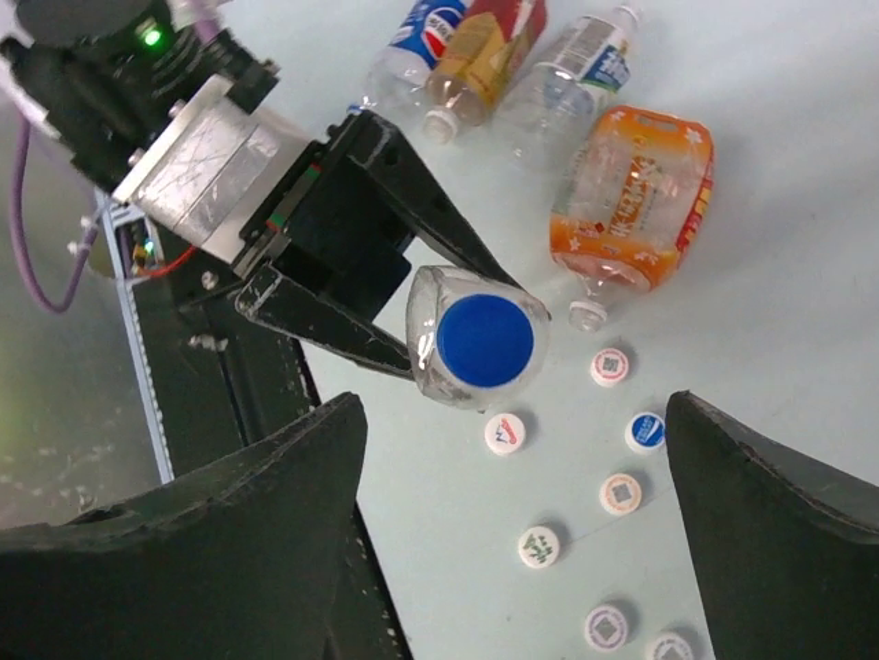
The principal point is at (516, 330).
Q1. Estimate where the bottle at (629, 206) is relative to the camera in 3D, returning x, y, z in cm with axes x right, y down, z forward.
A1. (9.4, -10.2, 48.8)

